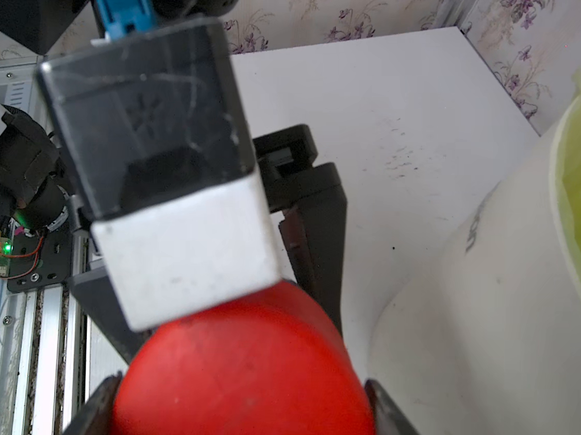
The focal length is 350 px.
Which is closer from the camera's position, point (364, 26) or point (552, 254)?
point (552, 254)

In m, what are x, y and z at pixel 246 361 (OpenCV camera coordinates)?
(-0.011, 0.030, 0.080)

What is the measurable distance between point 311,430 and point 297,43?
736mm

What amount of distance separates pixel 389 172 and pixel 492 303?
0.370 m

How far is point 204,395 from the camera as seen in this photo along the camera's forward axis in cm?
7.8

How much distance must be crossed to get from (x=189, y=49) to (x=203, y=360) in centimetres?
6.2

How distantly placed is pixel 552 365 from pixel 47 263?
46.7 cm

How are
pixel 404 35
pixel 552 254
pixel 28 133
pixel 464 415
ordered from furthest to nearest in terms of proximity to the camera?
pixel 404 35 → pixel 28 133 → pixel 464 415 → pixel 552 254

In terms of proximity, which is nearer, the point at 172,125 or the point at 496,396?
the point at 172,125

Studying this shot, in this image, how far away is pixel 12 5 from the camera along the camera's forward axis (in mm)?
125

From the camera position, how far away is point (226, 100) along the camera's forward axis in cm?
6.2

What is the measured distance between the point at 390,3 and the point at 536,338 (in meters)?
0.702

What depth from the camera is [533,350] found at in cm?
16.5

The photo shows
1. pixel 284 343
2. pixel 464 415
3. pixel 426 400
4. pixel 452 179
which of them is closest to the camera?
pixel 284 343

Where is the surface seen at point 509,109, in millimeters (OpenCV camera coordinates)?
(365, -174, 640)

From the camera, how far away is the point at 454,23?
0.759 meters

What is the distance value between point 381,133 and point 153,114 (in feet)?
1.820

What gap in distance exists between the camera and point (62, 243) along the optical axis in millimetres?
408

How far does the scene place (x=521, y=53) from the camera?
0.654 m

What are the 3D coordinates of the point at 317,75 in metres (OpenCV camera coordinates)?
(0.045, -0.236, 0.619)

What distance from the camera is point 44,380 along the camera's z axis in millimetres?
350

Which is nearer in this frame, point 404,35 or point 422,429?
point 422,429

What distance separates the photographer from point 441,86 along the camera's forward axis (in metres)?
0.647
